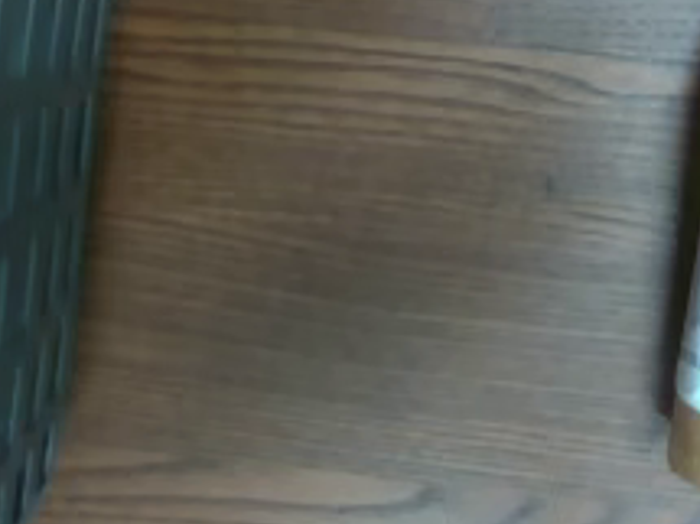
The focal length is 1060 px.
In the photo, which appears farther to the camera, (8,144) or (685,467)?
(685,467)

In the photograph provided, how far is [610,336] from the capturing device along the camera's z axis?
0.375m

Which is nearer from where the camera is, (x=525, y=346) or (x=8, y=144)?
(x=8, y=144)

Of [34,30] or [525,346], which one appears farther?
[525,346]

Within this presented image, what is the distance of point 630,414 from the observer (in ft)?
1.250

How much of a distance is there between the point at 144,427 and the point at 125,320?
4.2 cm

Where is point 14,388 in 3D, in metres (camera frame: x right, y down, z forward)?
(-0.097, 0.036, 0.322)

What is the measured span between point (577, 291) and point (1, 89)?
20.5cm

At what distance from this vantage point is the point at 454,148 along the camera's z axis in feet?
1.209

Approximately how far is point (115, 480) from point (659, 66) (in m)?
0.252

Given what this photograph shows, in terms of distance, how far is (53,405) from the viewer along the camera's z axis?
1.227 ft

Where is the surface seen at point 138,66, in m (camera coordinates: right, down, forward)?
(-0.074, -0.070, 0.379)

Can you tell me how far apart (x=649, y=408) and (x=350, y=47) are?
168mm

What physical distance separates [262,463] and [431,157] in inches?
5.18

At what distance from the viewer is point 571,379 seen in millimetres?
381

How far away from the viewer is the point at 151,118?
1.254 ft

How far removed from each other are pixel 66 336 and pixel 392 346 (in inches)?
4.47

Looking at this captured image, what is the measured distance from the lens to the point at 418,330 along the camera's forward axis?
38.5cm

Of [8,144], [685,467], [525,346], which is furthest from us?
[525,346]

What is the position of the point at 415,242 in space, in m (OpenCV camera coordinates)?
(0.024, -0.007, 0.378)

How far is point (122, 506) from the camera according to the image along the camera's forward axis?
418 millimetres

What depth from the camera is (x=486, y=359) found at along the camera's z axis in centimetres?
38.4

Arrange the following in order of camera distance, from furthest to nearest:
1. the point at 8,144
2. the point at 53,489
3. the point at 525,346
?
1. the point at 53,489
2. the point at 525,346
3. the point at 8,144
